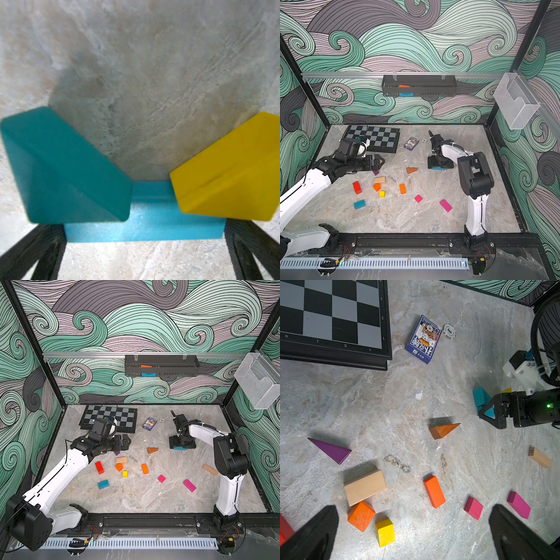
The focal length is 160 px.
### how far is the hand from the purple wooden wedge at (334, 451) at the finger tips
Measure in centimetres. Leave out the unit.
17.8

